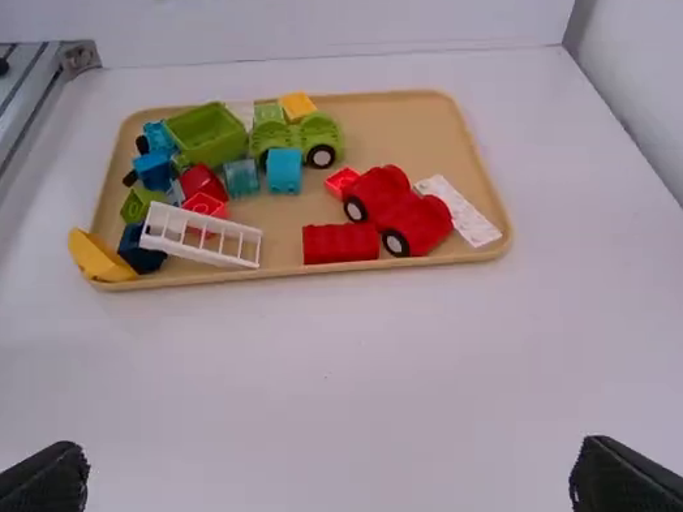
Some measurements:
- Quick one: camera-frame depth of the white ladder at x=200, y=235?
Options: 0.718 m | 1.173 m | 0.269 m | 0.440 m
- 0.440 m
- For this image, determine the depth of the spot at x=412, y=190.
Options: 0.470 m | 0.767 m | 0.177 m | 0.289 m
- 0.470 m
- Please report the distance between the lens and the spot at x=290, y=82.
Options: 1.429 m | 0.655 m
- 0.655 m
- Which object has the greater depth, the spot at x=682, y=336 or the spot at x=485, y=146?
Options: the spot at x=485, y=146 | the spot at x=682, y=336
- the spot at x=485, y=146
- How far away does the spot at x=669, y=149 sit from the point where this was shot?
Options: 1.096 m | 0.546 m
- 0.546 m
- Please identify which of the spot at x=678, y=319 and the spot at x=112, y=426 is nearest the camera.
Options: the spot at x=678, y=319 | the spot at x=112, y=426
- the spot at x=112, y=426
